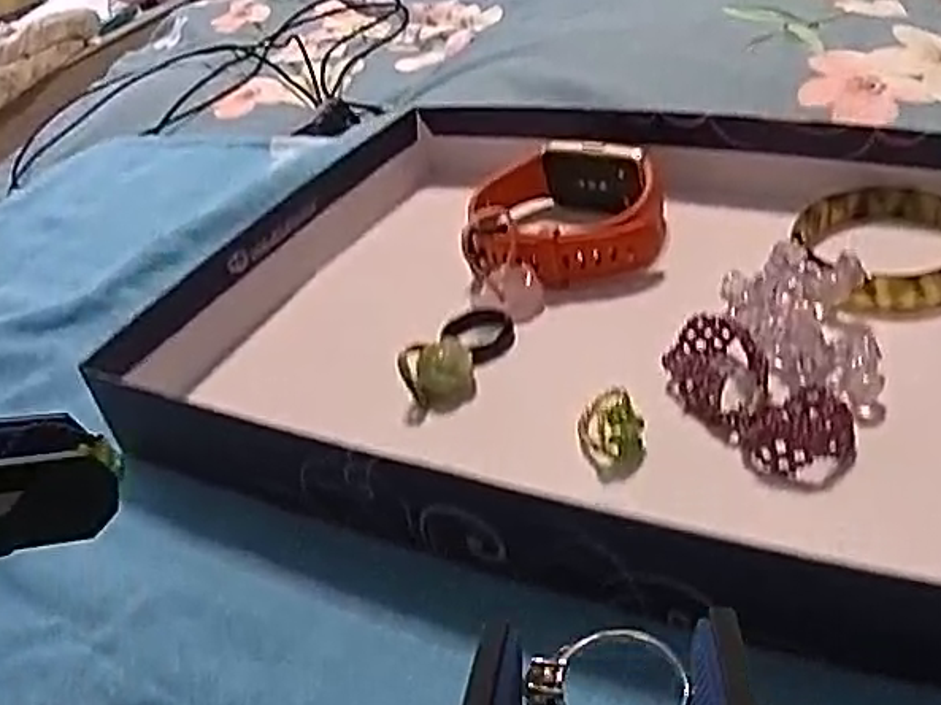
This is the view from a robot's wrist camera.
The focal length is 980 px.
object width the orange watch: 64 mm
